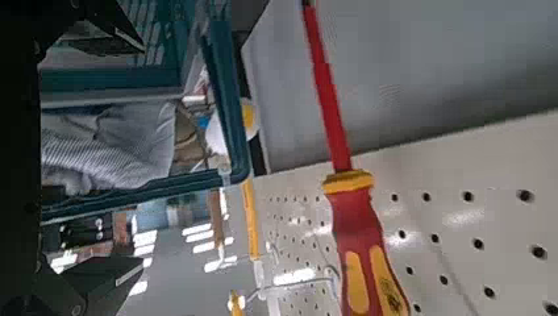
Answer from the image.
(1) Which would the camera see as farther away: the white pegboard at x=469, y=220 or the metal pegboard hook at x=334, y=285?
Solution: metal pegboard hook
